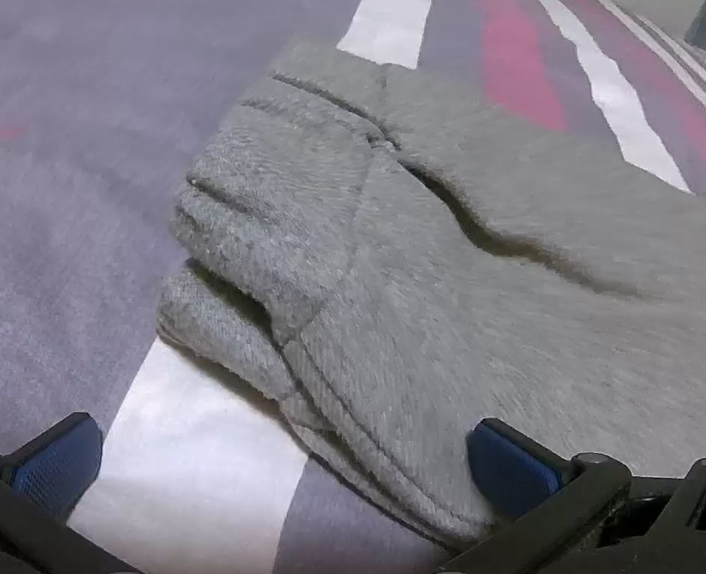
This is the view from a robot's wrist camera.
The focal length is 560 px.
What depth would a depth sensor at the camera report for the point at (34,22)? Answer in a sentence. Seen from the camera, the point at (34,22) lies at a depth of 238 mm.
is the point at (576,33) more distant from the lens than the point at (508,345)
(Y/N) Y
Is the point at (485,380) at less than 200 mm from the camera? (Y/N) Y
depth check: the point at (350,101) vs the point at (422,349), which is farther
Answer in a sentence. Comparing the point at (350,101) with the point at (422,349), the object at greater depth is the point at (350,101).
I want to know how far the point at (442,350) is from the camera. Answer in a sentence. The distance between the lens and the point at (442,350) is 147 mm.
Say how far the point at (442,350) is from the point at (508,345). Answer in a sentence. The segment joining the point at (442,350) and the point at (508,345) has a length of 28 mm.
